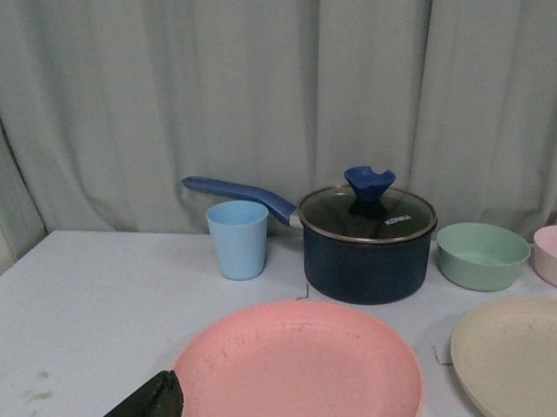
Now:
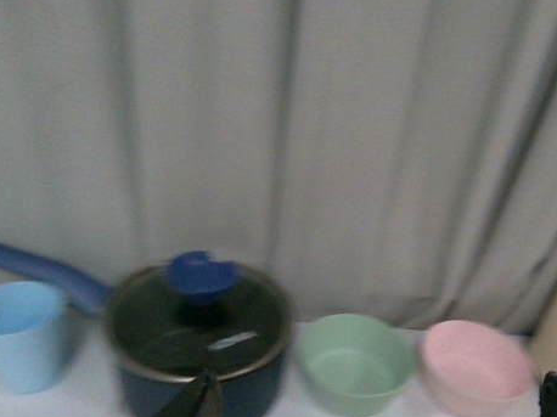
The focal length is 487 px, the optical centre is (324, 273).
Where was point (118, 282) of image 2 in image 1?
[297, 201]
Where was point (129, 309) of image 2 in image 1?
[317, 209]
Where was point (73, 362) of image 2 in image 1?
[268, 264]
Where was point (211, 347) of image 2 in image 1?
[381, 223]
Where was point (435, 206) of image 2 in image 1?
[537, 126]
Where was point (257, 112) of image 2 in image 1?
[404, 59]
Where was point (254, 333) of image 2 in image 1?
[409, 217]
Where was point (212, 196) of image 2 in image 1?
[368, 128]
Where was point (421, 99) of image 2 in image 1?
[523, 38]
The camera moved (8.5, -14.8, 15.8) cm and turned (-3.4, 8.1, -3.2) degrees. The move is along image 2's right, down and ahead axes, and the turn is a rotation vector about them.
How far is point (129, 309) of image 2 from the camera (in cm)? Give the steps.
Match in image 1: (317, 209)
Lens distortion: small
Without the rotation = (317, 209) rotated by (3.4, -8.1, 3.2) degrees = (252, 176)
Disparity in y = 176 - 309 = -133 px
Pixels from centre = 176 - 273 = -97 px
Depth = (focal length * move down - pixels from centre * move ahead) / disparity = (487 * (-14.8) - (-97) * 15.8) / (-133) = (-7207.6 - (-1532.6)) / (-133) = -5675 / (-133) = 42.7 cm
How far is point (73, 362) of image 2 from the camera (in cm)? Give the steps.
Match in image 1: (268, 264)
Lens distortion: small
Without the rotation = (268, 264) rotated by (3.4, -8.1, 3.2) degrees = (198, 229)
Disparity in y = 229 - 362 = -133 px
Pixels from centre = 229 - 273 = -44 px
Depth = (focal length * move down - pixels from centre * move ahead) / disparity = (487 * (-14.8) - (-44) * 15.8) / (-133) = (-7207.6 - (-695.2)) / (-133) = -6512.4 / (-133) = 49.0 cm
